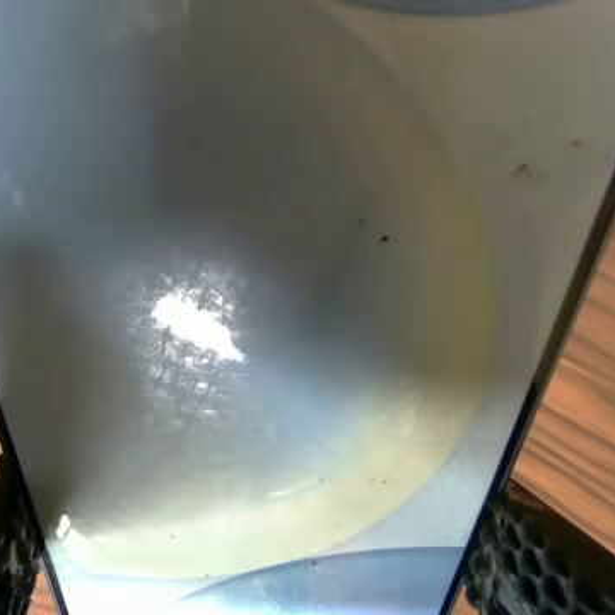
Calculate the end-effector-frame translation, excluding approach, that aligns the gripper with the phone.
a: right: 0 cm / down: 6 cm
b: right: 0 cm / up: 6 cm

b

